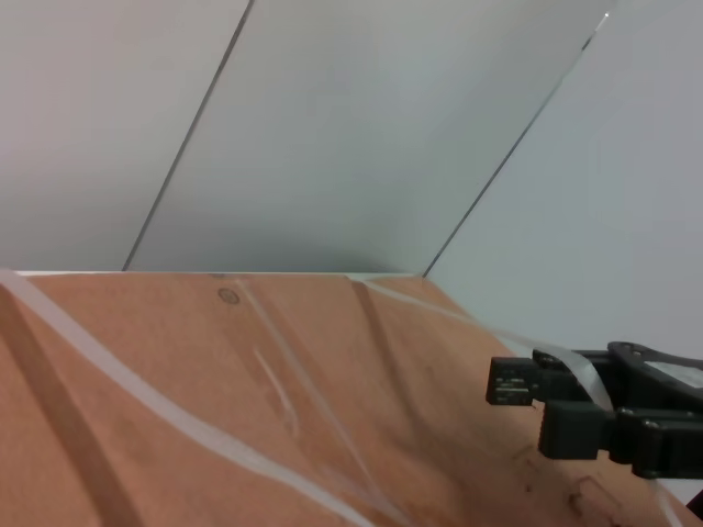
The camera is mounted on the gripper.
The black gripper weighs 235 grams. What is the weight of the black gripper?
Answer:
235 grams
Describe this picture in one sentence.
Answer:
A black gripper reaches in from the right over an orange-brown surface crossed by pale, translucent strips, with plain pale panels behind.
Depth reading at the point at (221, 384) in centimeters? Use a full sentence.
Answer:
By my estimate, the point at (221, 384) is 24.6 centimeters from the camera.
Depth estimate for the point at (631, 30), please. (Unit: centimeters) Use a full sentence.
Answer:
Along the camera's viewing axis, the point at (631, 30) is 73.1 centimeters out.
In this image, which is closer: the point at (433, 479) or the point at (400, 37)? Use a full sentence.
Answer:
Between the point at (433, 479) and the point at (400, 37), the one closer to the camera is the point at (433, 479).
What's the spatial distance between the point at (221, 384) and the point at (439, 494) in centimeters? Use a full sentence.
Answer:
The point at (221, 384) and the point at (439, 494) sit about 9.4 centimeters from each other.
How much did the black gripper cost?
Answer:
Can't tell from the photo.
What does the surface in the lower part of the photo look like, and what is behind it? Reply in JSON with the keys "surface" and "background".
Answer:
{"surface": "flat and orange-brown, with pale strips across it", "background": "plain pale grey-white panels with dark seams"}
